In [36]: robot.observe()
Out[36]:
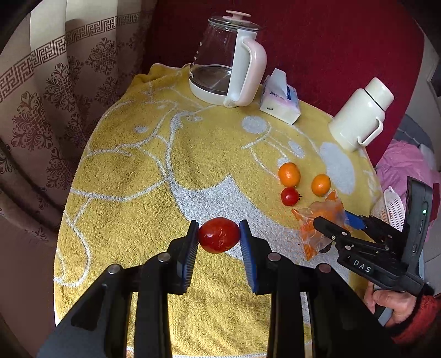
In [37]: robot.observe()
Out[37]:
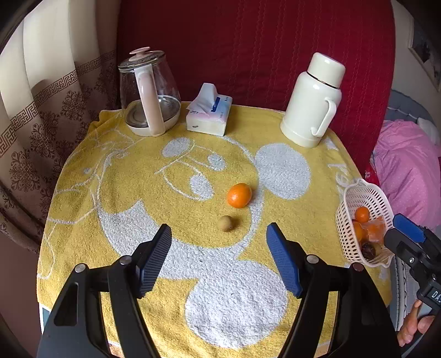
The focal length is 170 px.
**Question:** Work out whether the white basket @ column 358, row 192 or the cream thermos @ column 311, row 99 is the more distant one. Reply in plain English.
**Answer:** Farther: the cream thermos

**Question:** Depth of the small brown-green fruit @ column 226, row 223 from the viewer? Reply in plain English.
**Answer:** About 24.6 centimetres from the camera.

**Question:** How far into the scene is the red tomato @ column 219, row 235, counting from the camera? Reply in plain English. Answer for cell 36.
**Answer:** 10.9 centimetres from the camera.

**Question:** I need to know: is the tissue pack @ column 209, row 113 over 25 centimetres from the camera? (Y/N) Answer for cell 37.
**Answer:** Y

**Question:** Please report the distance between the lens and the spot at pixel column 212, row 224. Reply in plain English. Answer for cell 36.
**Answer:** Estimated at 11.4 centimetres.

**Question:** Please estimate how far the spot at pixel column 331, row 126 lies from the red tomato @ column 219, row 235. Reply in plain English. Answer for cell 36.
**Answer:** They're about 50.4 centimetres apart.

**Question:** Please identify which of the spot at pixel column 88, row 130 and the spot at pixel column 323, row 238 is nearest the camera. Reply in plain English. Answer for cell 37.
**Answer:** That would be the spot at pixel column 323, row 238.

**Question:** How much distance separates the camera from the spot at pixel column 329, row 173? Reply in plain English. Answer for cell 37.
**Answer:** Estimated at 35.3 centimetres.

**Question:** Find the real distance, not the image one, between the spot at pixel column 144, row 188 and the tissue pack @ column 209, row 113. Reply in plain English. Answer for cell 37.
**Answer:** It comes to 21.7 centimetres.

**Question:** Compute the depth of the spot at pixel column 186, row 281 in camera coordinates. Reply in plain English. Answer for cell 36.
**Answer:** I'd say 7.0 centimetres.

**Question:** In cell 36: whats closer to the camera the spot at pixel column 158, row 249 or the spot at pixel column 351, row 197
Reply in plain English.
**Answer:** I'd say the spot at pixel column 158, row 249.

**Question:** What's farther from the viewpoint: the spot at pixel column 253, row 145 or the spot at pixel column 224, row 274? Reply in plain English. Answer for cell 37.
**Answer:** The spot at pixel column 253, row 145 is the farther one.

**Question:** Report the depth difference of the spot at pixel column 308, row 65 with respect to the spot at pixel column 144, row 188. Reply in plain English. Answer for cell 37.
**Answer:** The spot at pixel column 308, row 65 is 33.8 centimetres farther back.

